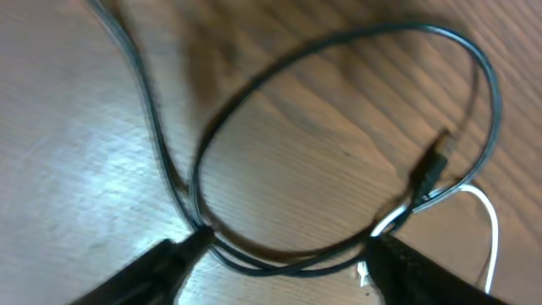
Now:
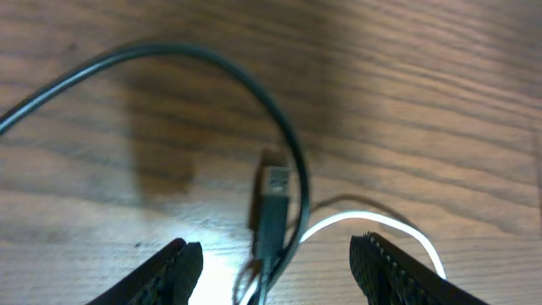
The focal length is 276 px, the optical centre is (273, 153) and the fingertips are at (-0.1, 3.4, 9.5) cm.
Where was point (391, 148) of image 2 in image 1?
[511, 157]
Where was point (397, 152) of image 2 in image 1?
[514, 162]
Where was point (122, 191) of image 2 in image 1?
[359, 115]
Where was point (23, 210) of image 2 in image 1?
[305, 103]
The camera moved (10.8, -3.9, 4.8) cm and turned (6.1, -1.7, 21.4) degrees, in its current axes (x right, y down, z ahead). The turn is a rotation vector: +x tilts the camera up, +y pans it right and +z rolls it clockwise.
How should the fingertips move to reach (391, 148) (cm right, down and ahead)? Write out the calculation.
Same point in image 1: (511, 157)
Lens distortion: small
Without the rotation = (511, 157) rotated by (-6.1, 1.7, -21.4) degrees = (513, 96)
Shift in x = 513 − 391 = 122 px
Pixels from centre = 513 − 273 = 240 px
Depth = (focal length × move right − pixels from centre × move ahead) ÷ shift = (276 × 10.8 − 240 × 4.8) ÷ 122 = (2980.8 − 1152) ÷ 122 = 1828.8 ÷ 122 = 15.0 cm
Right of the camera = (x − centre x) × depth ÷ focal length = (391 − 273) × 15.0 ÷ 276 = 6.4 cm
Down from the camera = (y − centre y) × depth ÷ focal length = (148 − 153) × 15.0 ÷ 276 = -0.3 cm
From the fingertips = (right, down, depth) − fingertips = (6.4, -0.3, 15.0) − (-0.1, 3.4, 9.5) = (6.5, -3.7, 5.5) cm
Between the fingers? no
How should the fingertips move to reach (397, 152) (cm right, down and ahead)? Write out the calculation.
Same point in image 1: (514, 162)
Lens distortion: small
Without the rotation = (514, 162) rotated by (-6.1, 1.7, -21.4) degrees = (518, 99)
Shift in x = 518 − 397 = 121 px
Pixels from centre = 518 − 273 = 245 px
Depth = (focal length × move right − pixels from centre × move ahead) ÷ shift = (276 × 10.8 − 245 × 4.8) ÷ 121 = (2980.8 − 1176) ÷ 121 = 1804.8 ÷ 121 = 14.9 cm
Right of the camera = (x − centre x) × depth ÷ focal length = (397 − 273) × 14.9 ÷ 276 = 6.7 cm
Down from the camera = (y − centre y) × depth ÷ focal length = (152 − 153) × 14.9 ÷ 276 = -0.1 cm
From the fingertips = (right, down, depth) − fingertips = (6.7, -0.1, 14.9) − (-0.1, 3.4, 9.5) = (6.8, -3.5, 5.4) cm
Between the fingers? no
